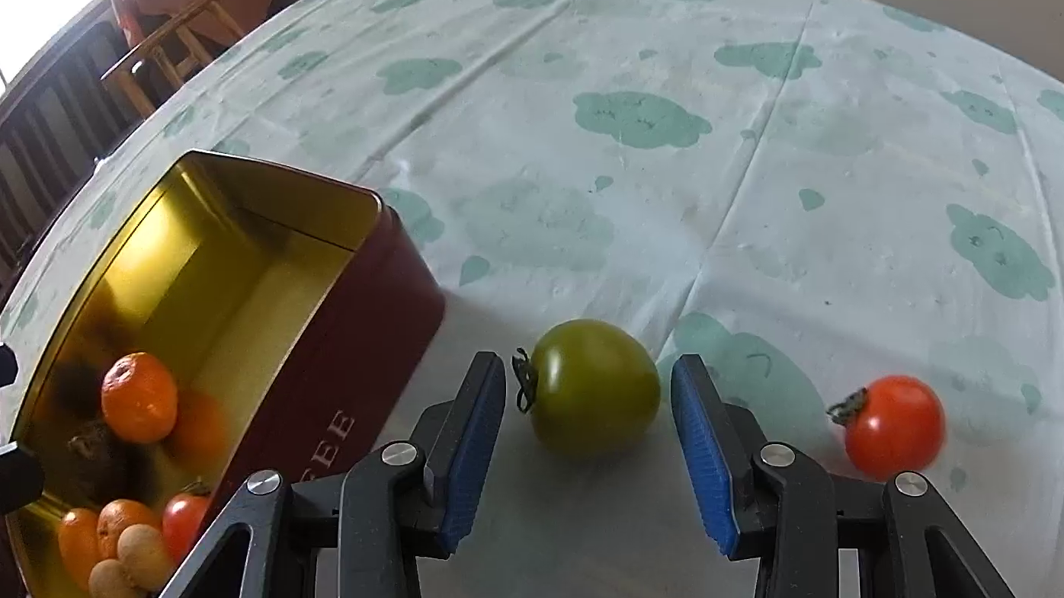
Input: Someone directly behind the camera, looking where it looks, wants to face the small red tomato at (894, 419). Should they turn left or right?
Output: right
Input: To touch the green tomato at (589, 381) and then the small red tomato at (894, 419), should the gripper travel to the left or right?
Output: right
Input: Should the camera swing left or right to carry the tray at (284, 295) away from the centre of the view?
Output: right
